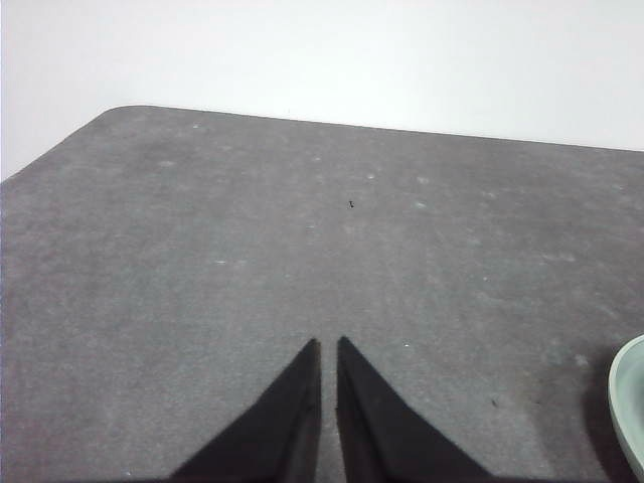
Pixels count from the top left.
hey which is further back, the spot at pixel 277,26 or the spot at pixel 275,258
the spot at pixel 277,26
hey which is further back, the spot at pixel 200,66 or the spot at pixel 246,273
the spot at pixel 200,66
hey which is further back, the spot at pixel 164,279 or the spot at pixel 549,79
the spot at pixel 549,79
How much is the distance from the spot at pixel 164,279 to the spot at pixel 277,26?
44.5 cm
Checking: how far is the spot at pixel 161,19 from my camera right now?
63.2 cm
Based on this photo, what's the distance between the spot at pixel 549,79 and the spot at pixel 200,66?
51.8 cm
